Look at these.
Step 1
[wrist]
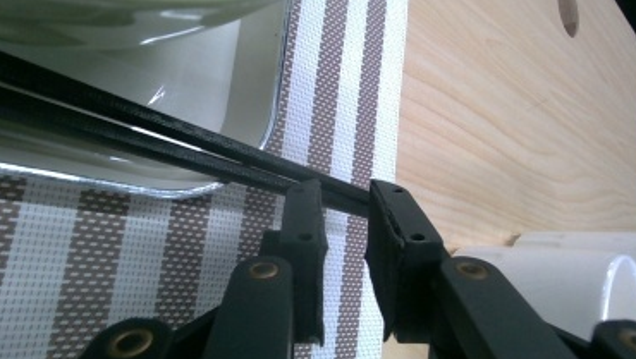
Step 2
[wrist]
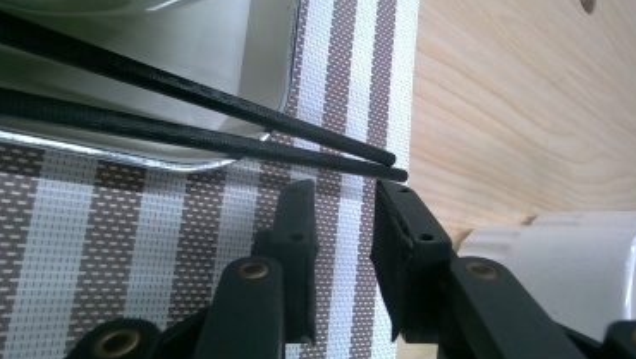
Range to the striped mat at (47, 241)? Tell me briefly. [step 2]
Close to 3.3 inches.
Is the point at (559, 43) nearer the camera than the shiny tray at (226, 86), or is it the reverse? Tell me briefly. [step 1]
Going with the shiny tray at (226, 86).
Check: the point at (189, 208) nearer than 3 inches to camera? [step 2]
no
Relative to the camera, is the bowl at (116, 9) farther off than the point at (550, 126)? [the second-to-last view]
no
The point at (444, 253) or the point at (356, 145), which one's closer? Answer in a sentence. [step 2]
It looks like the point at (444, 253) is nearer.
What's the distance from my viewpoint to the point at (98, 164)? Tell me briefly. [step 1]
Roughly 3.5 inches.
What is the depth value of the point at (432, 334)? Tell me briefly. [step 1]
2.9 inches, roughly.
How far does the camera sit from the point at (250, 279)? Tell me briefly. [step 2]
Approximately 2.6 inches.
